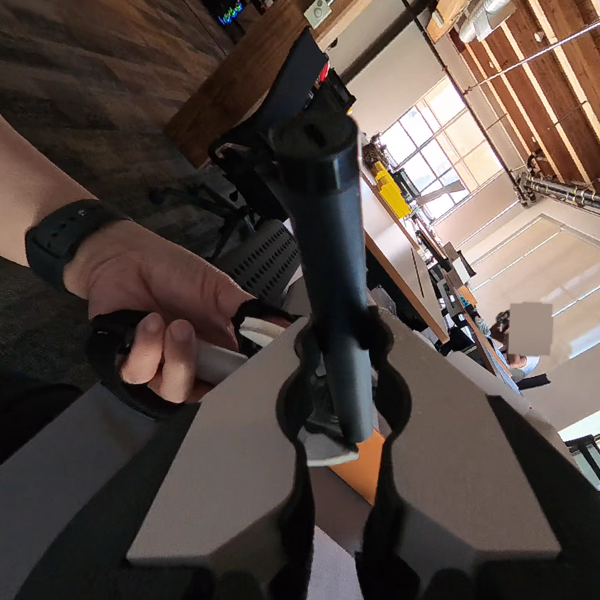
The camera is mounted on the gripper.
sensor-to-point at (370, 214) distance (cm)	196.6
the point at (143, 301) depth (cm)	26.0
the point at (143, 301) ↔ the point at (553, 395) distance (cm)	521.6
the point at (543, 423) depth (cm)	81.3
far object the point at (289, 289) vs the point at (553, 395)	point at (553, 395)
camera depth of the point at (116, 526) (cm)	6.8
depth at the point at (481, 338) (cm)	271.4
